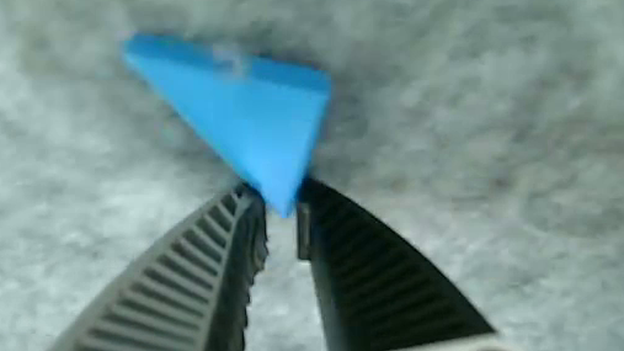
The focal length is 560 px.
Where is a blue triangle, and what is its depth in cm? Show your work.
Position in the image: (239, 105)
Edges: (200, 136), (275, 60)
Apparent size = √((275 − 200)² + (136 − 60)²) = 107 px
Physical size ≈ 1.9 cm
Depth = focal length × physical size / apparent size = 560 × 1.9 / 107 = 9.9 cm
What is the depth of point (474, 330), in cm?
8.1
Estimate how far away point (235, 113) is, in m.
0.096
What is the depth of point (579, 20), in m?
0.098
